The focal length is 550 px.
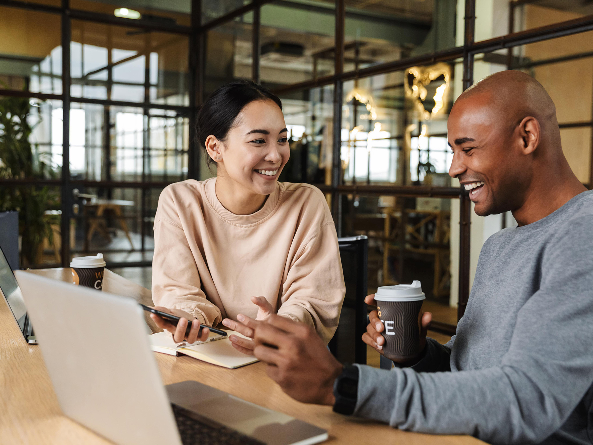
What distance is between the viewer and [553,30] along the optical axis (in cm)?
217

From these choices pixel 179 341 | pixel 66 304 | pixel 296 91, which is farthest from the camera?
pixel 296 91

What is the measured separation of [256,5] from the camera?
13.5ft

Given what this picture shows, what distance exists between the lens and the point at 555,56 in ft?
8.25

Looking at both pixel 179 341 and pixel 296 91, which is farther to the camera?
pixel 296 91

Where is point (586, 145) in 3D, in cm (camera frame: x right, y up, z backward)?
(134, 36, -254)

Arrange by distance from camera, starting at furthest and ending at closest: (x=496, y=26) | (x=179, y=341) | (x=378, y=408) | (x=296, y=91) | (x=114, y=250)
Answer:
(x=114, y=250) → (x=296, y=91) → (x=496, y=26) → (x=179, y=341) → (x=378, y=408)

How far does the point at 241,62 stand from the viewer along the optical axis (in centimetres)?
436

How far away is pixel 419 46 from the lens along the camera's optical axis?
111 inches

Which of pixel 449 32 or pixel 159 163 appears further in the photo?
pixel 159 163

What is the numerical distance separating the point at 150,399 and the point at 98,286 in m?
0.82

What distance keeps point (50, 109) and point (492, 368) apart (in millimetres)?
4286

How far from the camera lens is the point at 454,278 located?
264 centimetres

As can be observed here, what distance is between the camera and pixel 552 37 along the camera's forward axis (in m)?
2.19

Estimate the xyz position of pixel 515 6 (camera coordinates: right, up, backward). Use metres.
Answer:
(0.94, 0.93, -2.34)

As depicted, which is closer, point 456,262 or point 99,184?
point 456,262

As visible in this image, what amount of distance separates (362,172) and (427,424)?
2538 mm

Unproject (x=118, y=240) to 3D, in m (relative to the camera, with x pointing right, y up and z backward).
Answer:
(-1.50, -0.15, -4.57)

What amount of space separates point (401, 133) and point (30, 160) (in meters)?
2.91

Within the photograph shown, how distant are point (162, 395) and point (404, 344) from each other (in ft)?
1.66

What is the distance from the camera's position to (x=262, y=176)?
1.56 m

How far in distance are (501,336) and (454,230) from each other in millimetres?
1654

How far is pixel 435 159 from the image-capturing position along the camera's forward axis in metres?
2.75
